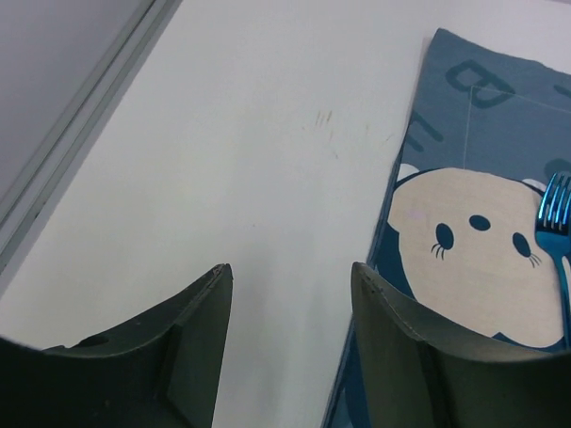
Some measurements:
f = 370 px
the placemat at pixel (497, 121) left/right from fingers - 18 centimetres right.
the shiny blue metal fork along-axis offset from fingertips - 10 centimetres.
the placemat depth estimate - 31 centimetres.
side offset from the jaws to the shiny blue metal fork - 19 centimetres right.
